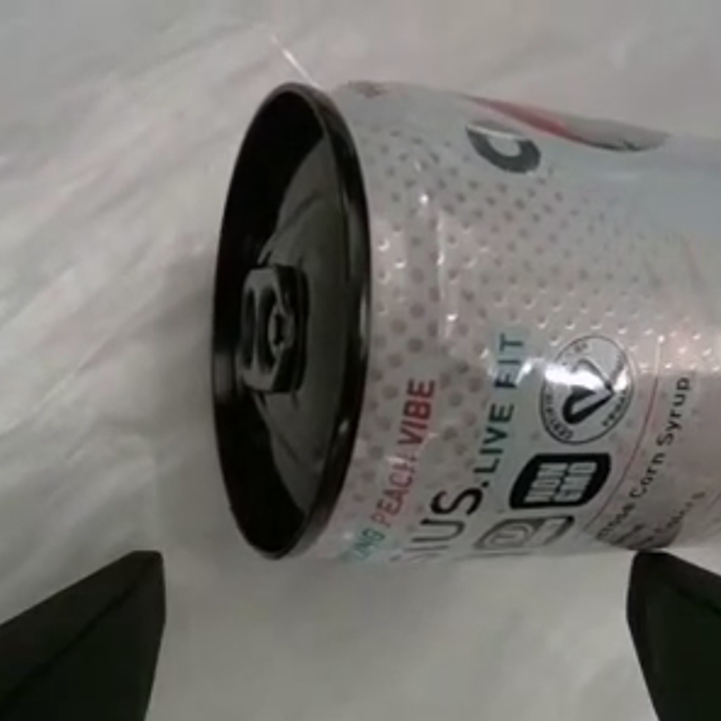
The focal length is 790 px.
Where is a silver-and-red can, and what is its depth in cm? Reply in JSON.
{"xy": [629, 344], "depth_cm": 8.4}
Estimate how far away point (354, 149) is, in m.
0.08
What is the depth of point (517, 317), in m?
0.08
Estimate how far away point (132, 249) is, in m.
0.12
